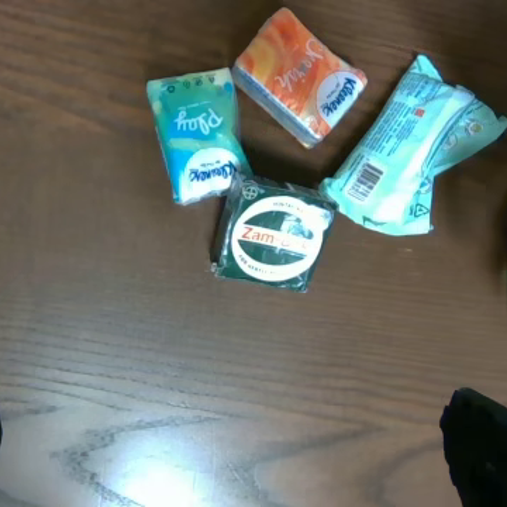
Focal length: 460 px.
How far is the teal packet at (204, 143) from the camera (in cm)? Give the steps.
True span ≈ 7.4 cm
Edge pixels: (187, 74), (217, 195)
Span in pixels = √((217 - 187)² + (195 - 74)²) = 125 px
Depth = focal length × true span / span in pixels = 460 × 7.4 / 125 = 27.2 cm
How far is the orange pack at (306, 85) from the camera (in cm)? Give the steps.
True span ≈ 7.4 cm
Edge pixels: (252, 40), (343, 116)
Span in pixels = √((343 - 252)² + (116 - 40)²) = 119 px
Depth = focal length × true span / span in pixels = 460 × 7.4 / 119 = 28.6 cm
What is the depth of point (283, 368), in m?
0.316
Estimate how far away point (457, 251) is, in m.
0.332
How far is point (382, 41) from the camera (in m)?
0.324
